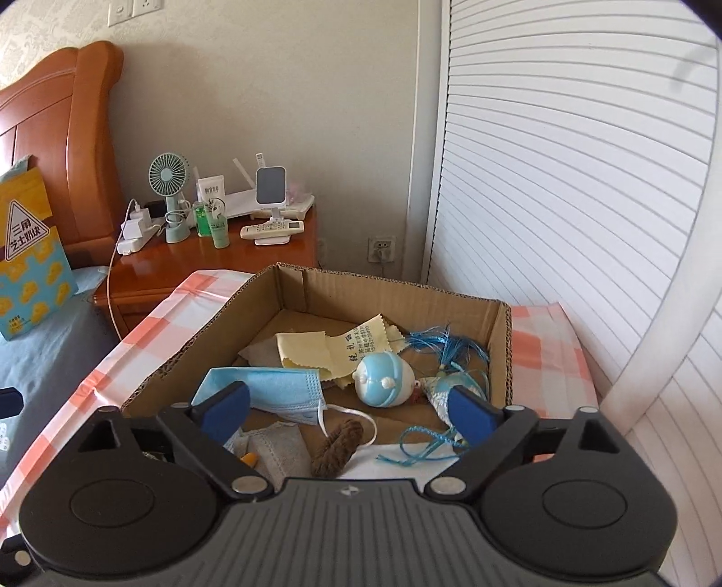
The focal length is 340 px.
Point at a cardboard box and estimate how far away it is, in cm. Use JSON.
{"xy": [284, 298], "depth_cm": 38.4}
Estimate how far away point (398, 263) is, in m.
1.059
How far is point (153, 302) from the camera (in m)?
0.562
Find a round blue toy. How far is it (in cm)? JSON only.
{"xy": [382, 375], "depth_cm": 25.3}
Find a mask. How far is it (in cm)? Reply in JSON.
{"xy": [292, 394], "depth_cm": 24.7}
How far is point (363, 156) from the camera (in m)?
0.852
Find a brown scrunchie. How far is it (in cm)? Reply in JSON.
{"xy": [342, 443], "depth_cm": 22.2}
